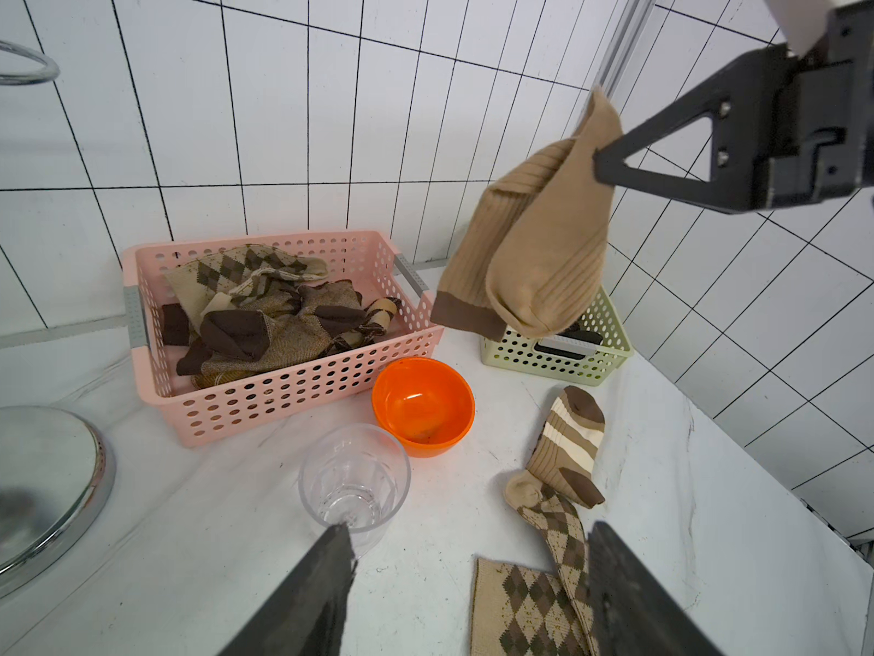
<question>How far laterally do the gripper fingers have to travel to be aligned with the pink perforated plastic basket at column 277, row 391 in cm?</question>
<answer>17.2 centimeters to the left</answer>
<question>gripper pushed 40 centimeters where it points... still short of the plain tan ribbed sock at column 532, row 256?</question>
<answer>no</answer>
<question>The pink perforated plastic basket at column 277, row 391: how far in front of the fingers, along the direction the hand points in cm?</question>
<answer>22.9 centimeters</answer>
<question>In the wrist camera, up or down from the end effector centerline, how far is the plain tan ribbed sock at column 532, row 256 in cm?</question>
<answer>1.7 centimeters up</answer>
<question>Determine the left-right offset of the plain tan ribbed sock at column 532, row 256 from the fingertips. [cm]</question>
<answer>5.2 centimeters to the right</answer>
